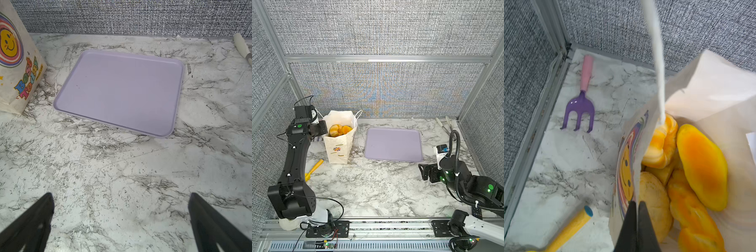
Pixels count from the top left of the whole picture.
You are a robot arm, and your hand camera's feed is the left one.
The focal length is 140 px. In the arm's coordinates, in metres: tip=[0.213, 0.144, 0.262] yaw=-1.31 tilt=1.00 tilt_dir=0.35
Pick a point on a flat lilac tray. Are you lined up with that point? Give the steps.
Flat lilac tray: at (118, 91)
Where the gripper would land if lowered vertically: (137, 206)
Offset right in the picture ≈ -0.041 m
Offset up in the picture ≈ 0.302 m
Picture right, in the arm's axes = (cos(yaw), sin(yaw)) = (cos(-1.31), sin(-1.31)) = (0.258, -0.966)
Picture up, in the arm's axes = (-sin(yaw), cos(yaw)) = (0.966, 0.258)
Move = offset right × picture right + offset up × picture up = -0.041 × (0.258, -0.966) + 0.302 × (0.966, 0.258) = (0.281, 0.118) m
Target = tip + move = (0.213, 0.144) + (0.281, 0.118) = (0.494, 0.262) m
Distance to move = √(0.281² + 0.118²) = 0.305 m
Lined up (within 0.02 m)? 0.305 ≥ 0.02, so no
